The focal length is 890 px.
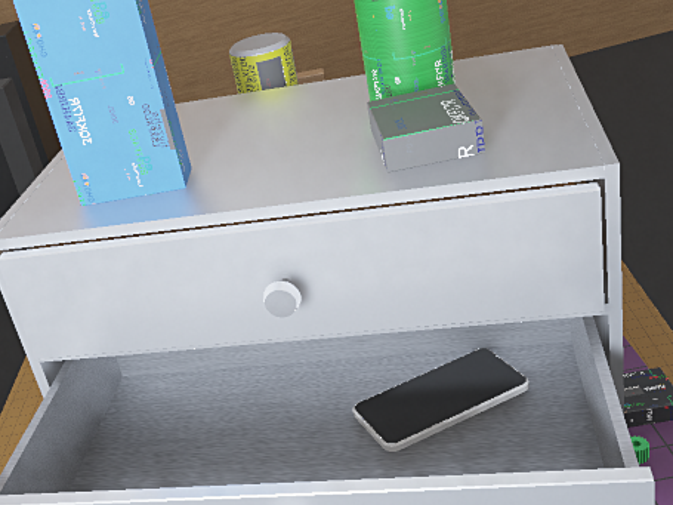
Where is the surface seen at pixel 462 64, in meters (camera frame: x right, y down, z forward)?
(0.118, -0.179, 0.863)

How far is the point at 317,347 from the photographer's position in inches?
33.41

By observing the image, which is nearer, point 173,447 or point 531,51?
point 173,447

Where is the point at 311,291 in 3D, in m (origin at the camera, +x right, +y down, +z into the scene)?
(-0.019, 0.029, 0.676)

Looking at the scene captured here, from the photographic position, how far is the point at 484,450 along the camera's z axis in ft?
2.347

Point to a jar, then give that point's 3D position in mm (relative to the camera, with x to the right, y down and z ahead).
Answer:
[401, 6], at (52, -198, 728)

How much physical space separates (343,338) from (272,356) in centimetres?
7.3

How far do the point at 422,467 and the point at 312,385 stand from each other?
0.152 meters

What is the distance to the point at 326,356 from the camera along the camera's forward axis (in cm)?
85.3

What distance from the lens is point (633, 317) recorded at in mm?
1051

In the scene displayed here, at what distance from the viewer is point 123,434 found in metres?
0.802

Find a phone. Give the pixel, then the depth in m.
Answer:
[438,399], 0.767 m

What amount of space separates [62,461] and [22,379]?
17.22 inches

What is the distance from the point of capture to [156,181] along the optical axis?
2.330 ft

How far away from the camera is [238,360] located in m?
0.864

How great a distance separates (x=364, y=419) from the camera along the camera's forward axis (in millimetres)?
757

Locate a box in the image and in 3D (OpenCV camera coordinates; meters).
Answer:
[651,399], at (0.303, 0.142, 0.895)

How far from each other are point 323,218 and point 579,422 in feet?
0.880
